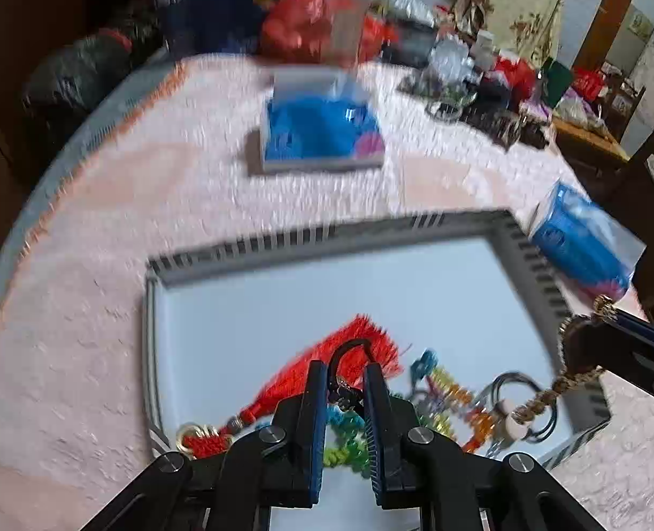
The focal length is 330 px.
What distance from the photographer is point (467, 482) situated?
0.057 meters

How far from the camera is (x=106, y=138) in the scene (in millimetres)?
375

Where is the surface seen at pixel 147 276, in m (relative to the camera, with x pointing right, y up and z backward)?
(-0.132, -0.006, -0.217)

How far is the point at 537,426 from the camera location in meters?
0.204

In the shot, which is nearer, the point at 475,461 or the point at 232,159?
the point at 475,461

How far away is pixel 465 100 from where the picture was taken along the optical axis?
1.502 feet

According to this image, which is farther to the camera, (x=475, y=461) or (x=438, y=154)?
(x=438, y=154)

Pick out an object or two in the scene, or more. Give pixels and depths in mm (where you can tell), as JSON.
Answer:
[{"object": "pink textured tablecloth", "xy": [80, 320], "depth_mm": 228}, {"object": "knotted charm", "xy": [298, 382]}, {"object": "multicoloured beaded strand", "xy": [446, 395]}]

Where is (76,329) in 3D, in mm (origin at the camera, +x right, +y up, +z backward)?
(-220, -49, -223)

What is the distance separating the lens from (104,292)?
24.5cm

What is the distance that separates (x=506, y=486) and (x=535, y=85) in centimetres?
195.9

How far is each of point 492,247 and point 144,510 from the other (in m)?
0.337

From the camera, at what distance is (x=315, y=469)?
70mm

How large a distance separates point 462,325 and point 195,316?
215 mm

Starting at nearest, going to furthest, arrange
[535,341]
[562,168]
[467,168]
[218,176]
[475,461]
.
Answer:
1. [475,461]
2. [535,341]
3. [218,176]
4. [467,168]
5. [562,168]

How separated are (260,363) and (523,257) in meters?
0.255

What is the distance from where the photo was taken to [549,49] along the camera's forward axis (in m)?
1.861

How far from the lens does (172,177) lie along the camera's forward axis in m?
0.329
